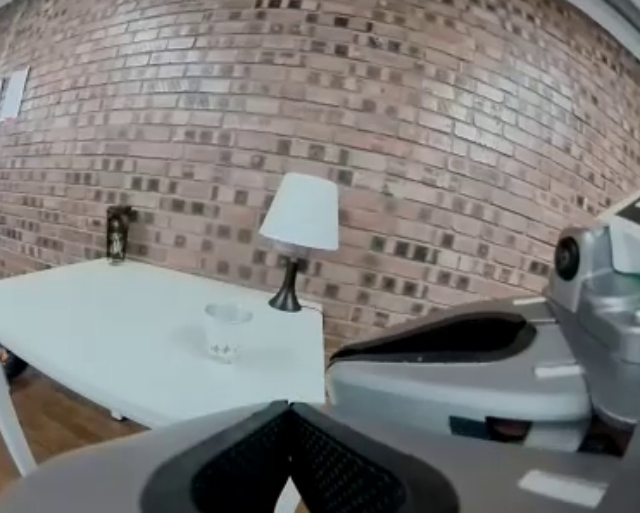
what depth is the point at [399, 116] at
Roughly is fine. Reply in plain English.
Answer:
In this image, the depth of the point at [399, 116] is roughly 80 cm.
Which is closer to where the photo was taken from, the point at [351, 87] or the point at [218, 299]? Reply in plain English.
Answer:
Between the point at [351, 87] and the point at [218, 299], the one that comes first in depth is the point at [218, 299].
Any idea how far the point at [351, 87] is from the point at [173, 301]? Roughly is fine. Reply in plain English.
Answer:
A straight line from the point at [351, 87] to the point at [173, 301] would be 84 cm long.
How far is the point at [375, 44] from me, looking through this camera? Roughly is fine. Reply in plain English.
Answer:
The estimated depth of the point at [375, 44] from the camera is 77 cm.
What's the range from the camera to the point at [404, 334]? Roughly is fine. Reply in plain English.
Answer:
From the viewpoint of this photo, the point at [404, 334] is 13 cm away.
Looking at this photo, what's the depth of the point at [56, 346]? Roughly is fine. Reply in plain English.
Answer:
In camera coordinates, the point at [56, 346] has a depth of 27 cm.
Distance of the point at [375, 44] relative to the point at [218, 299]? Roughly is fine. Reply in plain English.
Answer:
A string stretched from the point at [218, 299] to the point at [375, 44] would measure 98 cm.
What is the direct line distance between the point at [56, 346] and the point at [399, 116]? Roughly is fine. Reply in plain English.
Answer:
The actual distance between the point at [56, 346] and the point at [399, 116] is close to 104 cm.
